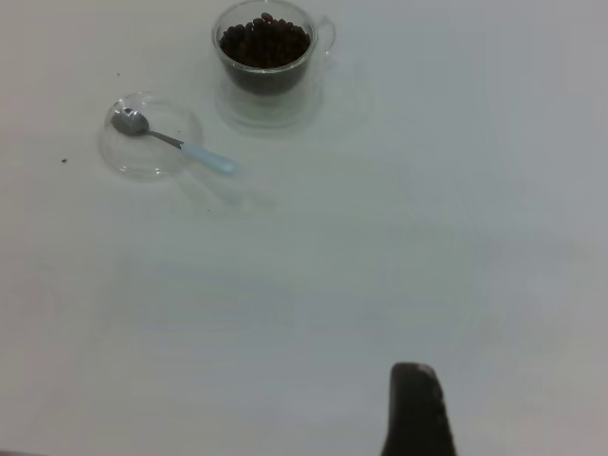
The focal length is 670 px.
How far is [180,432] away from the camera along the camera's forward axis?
1.511 ft

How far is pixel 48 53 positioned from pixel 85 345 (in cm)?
30.3

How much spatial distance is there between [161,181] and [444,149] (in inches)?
9.71

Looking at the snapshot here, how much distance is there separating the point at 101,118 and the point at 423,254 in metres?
0.31

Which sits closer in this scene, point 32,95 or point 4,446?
point 4,446

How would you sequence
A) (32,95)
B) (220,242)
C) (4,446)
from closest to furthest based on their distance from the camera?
1. (4,446)
2. (220,242)
3. (32,95)

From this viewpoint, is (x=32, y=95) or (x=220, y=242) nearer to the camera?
(x=220, y=242)

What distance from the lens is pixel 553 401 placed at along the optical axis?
47.8 centimetres

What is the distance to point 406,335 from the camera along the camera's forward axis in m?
0.50

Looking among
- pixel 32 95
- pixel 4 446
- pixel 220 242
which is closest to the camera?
pixel 4 446

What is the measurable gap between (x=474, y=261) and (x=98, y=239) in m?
0.30

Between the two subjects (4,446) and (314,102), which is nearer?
(4,446)

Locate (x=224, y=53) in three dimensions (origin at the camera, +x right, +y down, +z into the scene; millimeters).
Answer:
(-64, -141, 548)

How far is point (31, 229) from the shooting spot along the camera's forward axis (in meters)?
0.54

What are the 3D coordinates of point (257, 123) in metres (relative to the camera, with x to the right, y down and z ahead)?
(-0.041, -0.094, 0.605)

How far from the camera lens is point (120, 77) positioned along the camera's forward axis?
628 mm

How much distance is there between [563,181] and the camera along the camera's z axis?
22.80 inches

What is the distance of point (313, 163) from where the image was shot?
22.96 inches

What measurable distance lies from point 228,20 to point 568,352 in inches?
14.86

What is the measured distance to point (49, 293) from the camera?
512mm

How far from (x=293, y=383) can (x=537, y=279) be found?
208 mm

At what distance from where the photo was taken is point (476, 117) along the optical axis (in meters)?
0.61

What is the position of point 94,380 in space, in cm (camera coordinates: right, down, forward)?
(-14.7, 10.7, 47.8)
